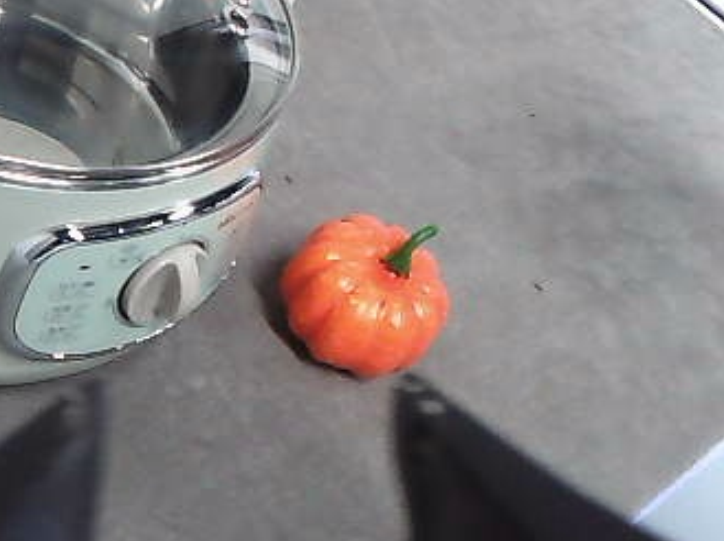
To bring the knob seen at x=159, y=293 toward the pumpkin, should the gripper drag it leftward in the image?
No.
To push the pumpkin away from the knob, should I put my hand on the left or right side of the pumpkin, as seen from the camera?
Left.
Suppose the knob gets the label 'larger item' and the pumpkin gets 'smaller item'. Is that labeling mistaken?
Yes.
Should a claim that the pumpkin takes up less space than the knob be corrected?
Yes.
